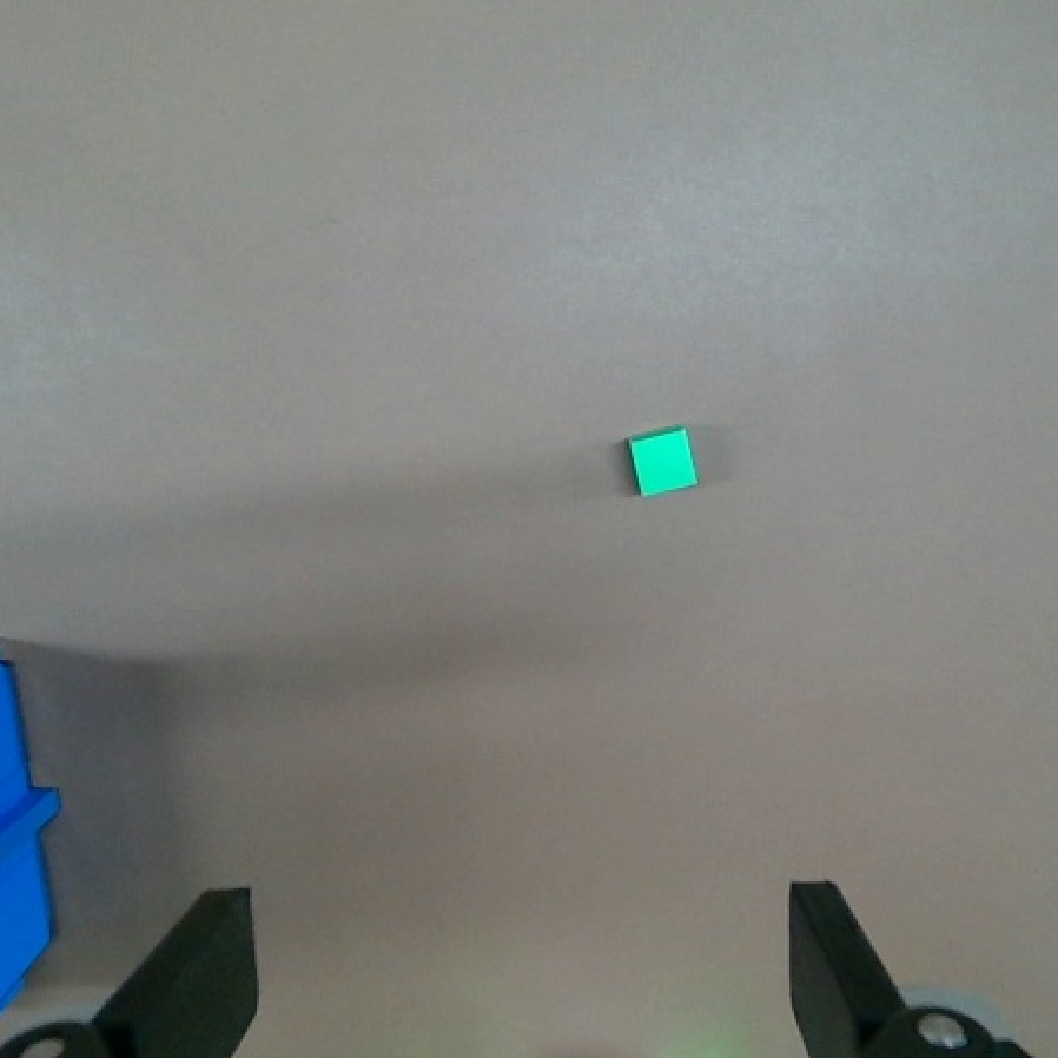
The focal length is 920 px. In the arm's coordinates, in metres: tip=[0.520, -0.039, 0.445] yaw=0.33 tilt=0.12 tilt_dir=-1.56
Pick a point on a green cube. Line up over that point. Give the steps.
Green cube: at (663, 453)
Spot straight below the gripper: (585, 505)
Error right in the image ≈ 0.048 m
Error up in the image ≈ 0.036 m
Image right, in the arm's axes = (cos(yaw), sin(yaw)) = (cos(0.33), sin(0.33)) = (0.946, 0.324)
Image up, in the arm's axes = (-sin(yaw), cos(yaw)) = (-0.324, 0.946)
Move = error right × image right + error up × image up = 0.048 × (0.946, 0.324) + 0.036 × (-0.324, 0.946) = (0.034, 0.050) m
New position = tip + move = (0.520, -0.039) + (0.034, 0.050) = (0.554, 0.011) m
Distance to move = √(0.034² + 0.050²) = 0.060 m
Lined up before the move (within 0.02 m)? 0.060 ≥ 0.02, so no
